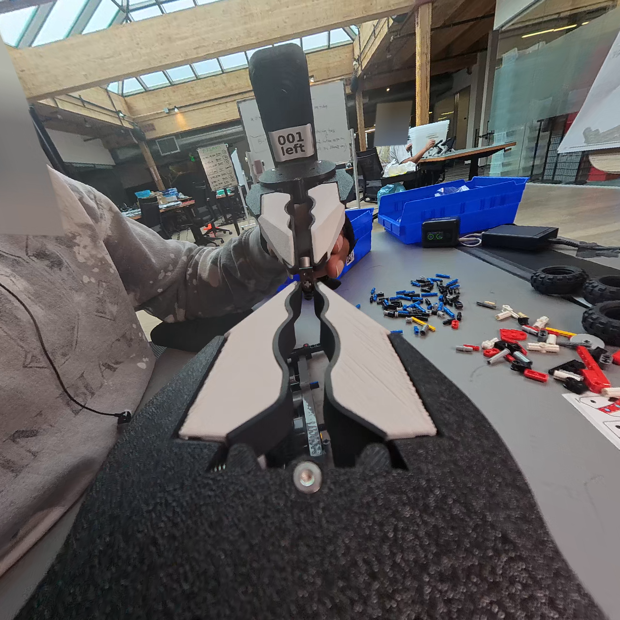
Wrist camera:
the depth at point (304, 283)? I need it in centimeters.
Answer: 14.7
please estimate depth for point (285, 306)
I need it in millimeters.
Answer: 112
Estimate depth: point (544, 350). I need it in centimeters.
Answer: 26.5
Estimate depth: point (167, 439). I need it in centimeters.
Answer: 6.2
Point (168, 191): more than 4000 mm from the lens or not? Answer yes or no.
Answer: yes
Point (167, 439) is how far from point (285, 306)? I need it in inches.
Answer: 2.5
